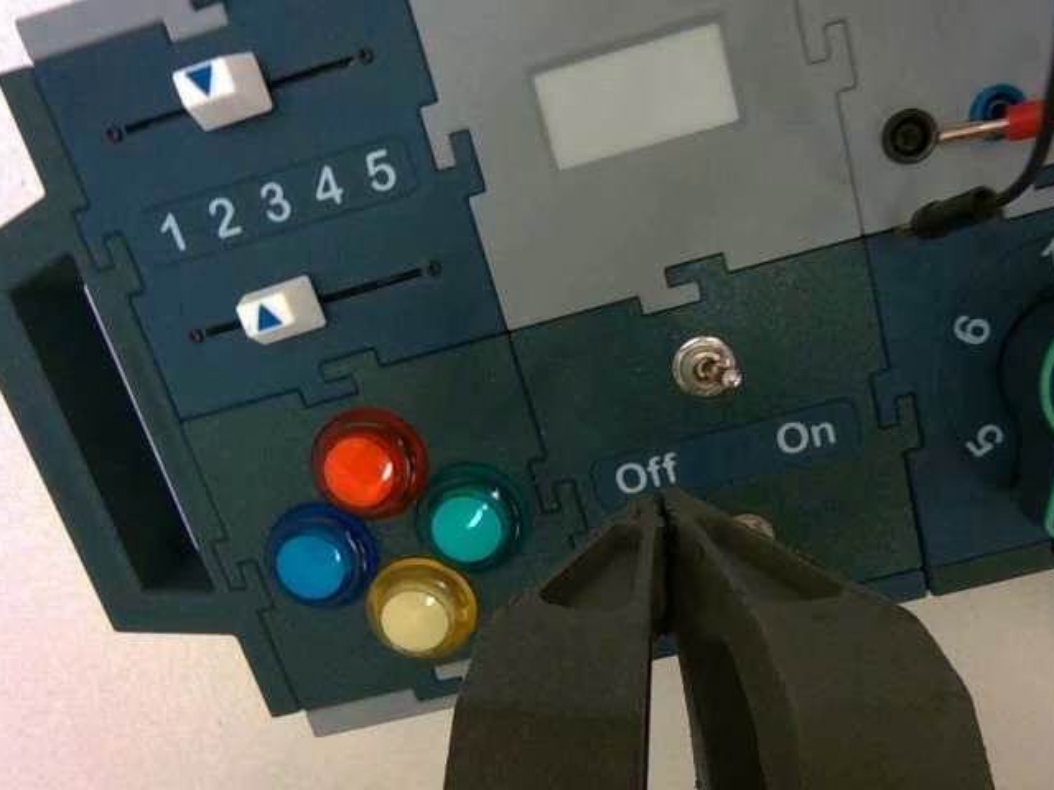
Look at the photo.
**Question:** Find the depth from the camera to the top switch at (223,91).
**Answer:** Maybe 17.2 centimetres.

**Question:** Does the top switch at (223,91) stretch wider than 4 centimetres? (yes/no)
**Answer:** No.

